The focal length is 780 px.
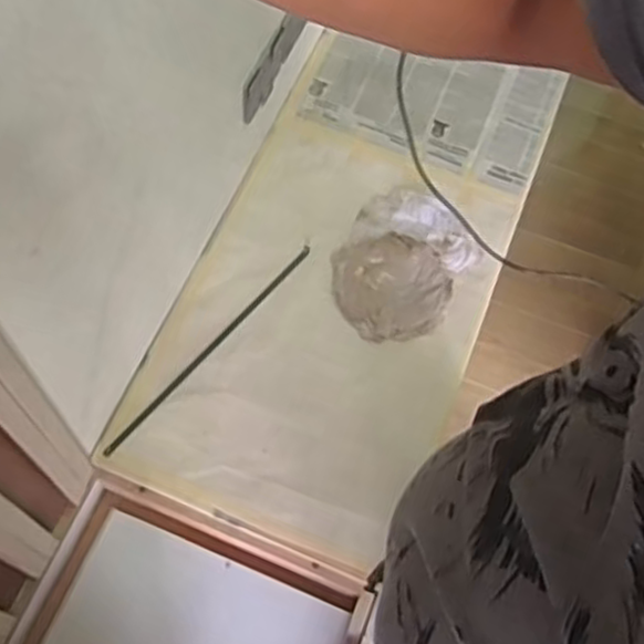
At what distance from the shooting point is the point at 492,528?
39.0 centimetres

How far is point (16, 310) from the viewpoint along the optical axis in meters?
0.686

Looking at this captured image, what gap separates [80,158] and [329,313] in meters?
0.509

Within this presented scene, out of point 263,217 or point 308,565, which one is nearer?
point 308,565

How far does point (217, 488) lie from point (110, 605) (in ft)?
0.677

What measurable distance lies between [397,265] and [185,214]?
0.320m

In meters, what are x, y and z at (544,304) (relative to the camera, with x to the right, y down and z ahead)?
(0.484, -0.037, 1.728)

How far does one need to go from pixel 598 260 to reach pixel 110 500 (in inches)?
48.08

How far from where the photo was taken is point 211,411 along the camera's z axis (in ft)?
3.520

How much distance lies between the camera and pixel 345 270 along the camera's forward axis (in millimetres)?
1165

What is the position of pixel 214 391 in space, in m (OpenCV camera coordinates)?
(-0.151, 0.097, 1.085)

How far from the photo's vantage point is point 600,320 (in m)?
1.699

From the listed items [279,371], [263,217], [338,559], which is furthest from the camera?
[263,217]

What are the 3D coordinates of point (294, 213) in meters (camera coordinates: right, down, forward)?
(-0.043, -0.169, 1.222)

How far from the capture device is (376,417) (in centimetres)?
108.3

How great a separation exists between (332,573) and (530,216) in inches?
41.69

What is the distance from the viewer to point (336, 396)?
109.4 cm

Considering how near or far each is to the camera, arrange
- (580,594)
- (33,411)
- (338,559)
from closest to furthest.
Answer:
(580,594) → (33,411) → (338,559)

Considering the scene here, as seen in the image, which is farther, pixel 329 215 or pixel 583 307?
pixel 583 307

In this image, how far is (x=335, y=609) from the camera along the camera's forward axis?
100.1cm

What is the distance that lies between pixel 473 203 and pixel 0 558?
848 millimetres

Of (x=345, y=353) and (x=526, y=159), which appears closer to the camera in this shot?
(x=345, y=353)

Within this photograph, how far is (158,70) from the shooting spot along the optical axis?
2.736 ft
